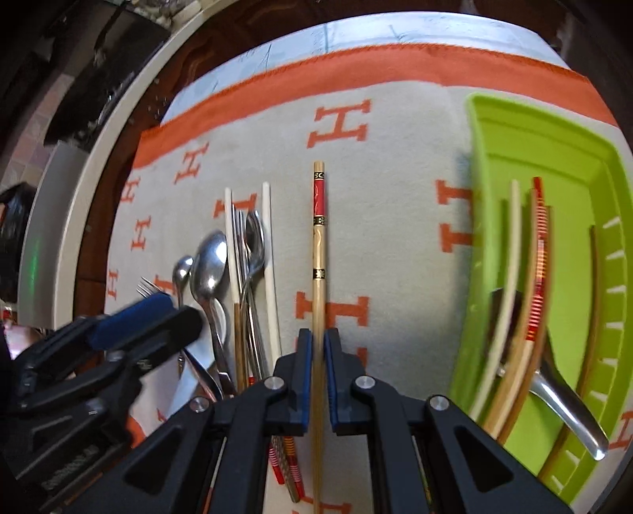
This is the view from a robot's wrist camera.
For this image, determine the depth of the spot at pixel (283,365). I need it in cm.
8.8 centimetres
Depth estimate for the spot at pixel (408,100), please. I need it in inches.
5.3 inches
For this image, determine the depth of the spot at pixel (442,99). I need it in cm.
12.5 centimetres
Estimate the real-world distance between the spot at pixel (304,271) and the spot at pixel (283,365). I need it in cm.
6.8 centimetres
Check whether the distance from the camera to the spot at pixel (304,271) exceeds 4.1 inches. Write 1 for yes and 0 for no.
1
